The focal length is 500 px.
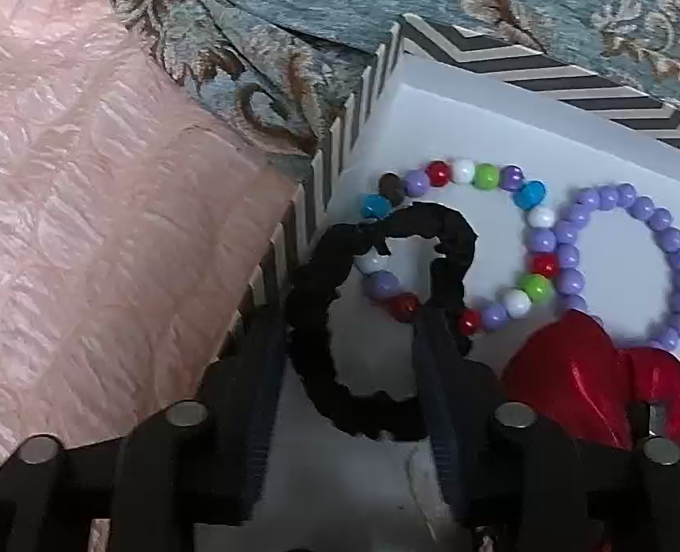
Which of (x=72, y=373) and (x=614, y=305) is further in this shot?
(x=614, y=305)

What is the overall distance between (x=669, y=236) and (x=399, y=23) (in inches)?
5.09

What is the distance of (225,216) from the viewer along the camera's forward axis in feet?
0.546

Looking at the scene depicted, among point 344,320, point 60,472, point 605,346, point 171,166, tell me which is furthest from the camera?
point 171,166

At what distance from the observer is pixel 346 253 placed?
139mm

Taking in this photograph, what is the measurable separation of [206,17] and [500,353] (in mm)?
169

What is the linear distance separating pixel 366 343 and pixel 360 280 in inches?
0.80

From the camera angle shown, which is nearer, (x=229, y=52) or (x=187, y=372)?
(x=187, y=372)

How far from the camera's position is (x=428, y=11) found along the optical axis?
7.27 inches

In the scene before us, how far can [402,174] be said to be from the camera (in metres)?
0.170

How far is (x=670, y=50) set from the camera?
17.1 cm

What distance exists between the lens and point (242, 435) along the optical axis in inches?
3.12

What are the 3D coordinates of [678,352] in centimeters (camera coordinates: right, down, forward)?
(12.0, 3.2, 14.8)

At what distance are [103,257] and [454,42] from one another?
0.474ft

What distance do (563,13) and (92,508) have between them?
23.2 cm

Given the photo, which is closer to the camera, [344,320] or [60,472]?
[60,472]

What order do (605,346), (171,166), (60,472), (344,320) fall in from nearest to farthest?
(60,472)
(605,346)
(344,320)
(171,166)

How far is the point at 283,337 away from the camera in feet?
0.363

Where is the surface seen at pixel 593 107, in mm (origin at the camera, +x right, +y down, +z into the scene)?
(95, -61, 161)

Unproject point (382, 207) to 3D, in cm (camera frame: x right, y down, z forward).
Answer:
(1.3, -2.2, 15.9)

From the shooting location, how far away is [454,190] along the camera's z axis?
16.8 centimetres

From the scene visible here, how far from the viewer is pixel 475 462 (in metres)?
0.073

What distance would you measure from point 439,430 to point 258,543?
2.93 inches
